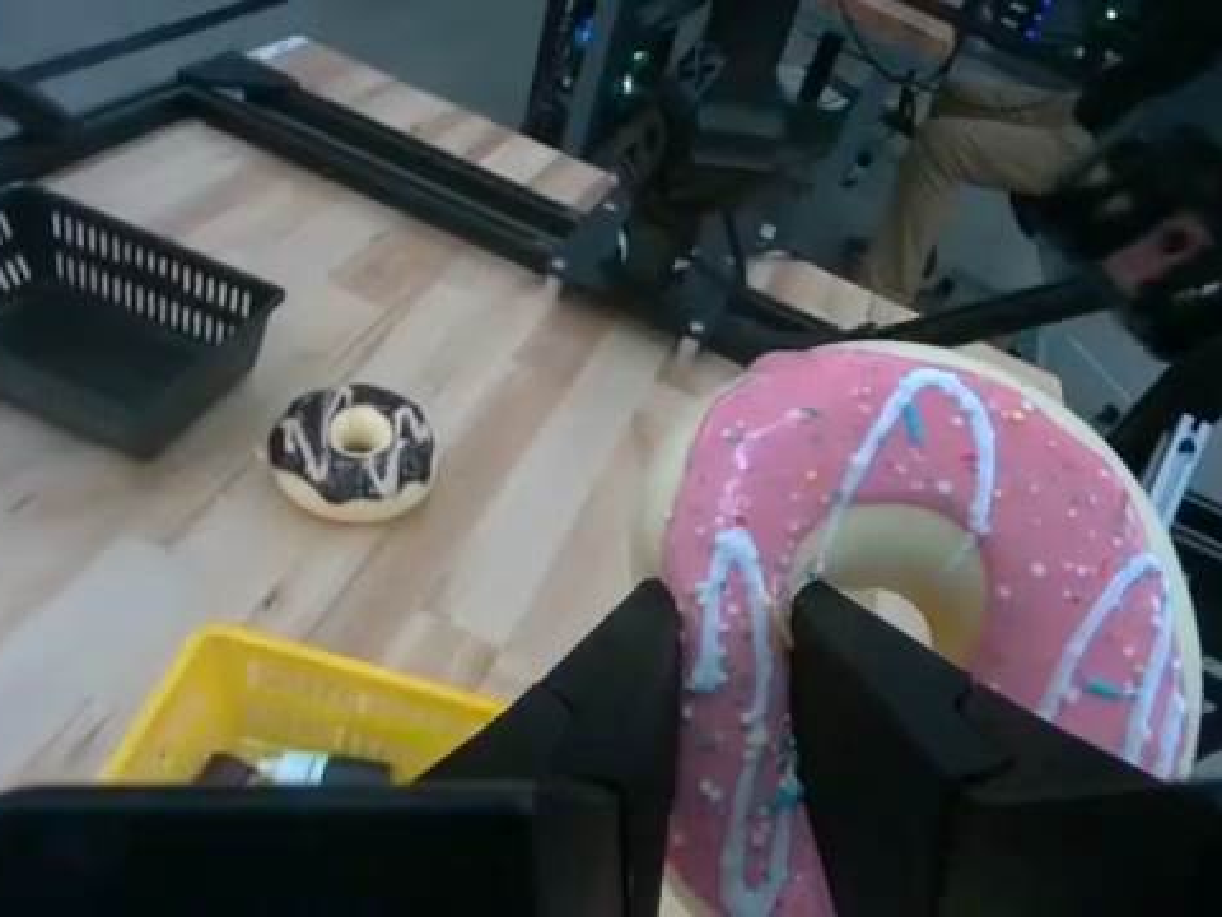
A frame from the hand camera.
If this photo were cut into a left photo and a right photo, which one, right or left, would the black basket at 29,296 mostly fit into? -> left
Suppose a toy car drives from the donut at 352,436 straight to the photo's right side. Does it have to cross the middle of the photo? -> yes
